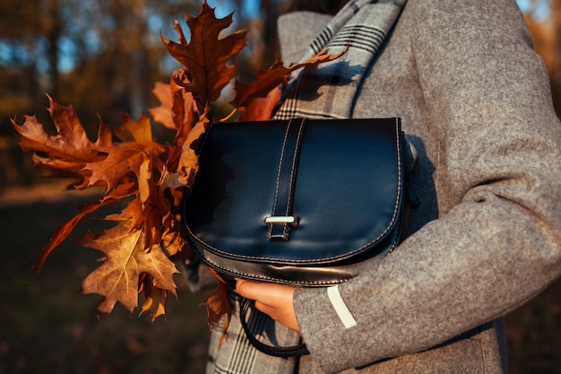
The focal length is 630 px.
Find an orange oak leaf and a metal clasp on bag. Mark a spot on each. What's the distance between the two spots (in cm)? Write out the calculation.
Orange oak leaf: at (125, 266), depth ≈ 71.4 cm
Metal clasp on bag: at (281, 220), depth ≈ 64.9 cm
Difference in the image plane ≈ 18.7 cm
Depth difference = 71.4 − 64.9 = 6.5 cm
Distance = √(difference in the image plane² + depth difference²) = √(18.7² + 6.5²) = 19.8 cm
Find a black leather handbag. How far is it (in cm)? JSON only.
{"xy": [297, 197], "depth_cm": 66.2}
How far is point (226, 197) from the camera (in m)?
0.700
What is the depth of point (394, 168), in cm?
65.3
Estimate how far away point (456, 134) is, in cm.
63.3
